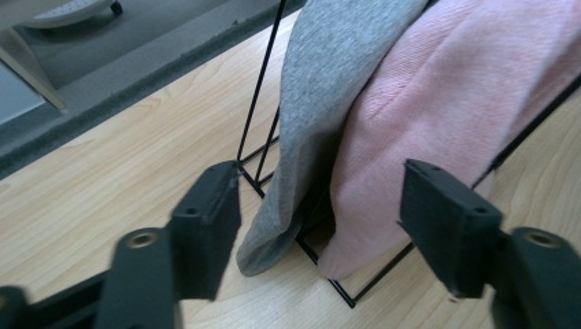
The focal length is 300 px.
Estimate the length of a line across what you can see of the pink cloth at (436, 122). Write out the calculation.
True size ~ 5.5 cm
Edge pixels: (379, 67), (484, 169)
Size in pixels = sqrt((484 - 379)**2 + (169 - 67)**2) = 146 px
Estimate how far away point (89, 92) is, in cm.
119.1
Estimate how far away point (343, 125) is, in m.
0.141
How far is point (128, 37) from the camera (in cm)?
135.9
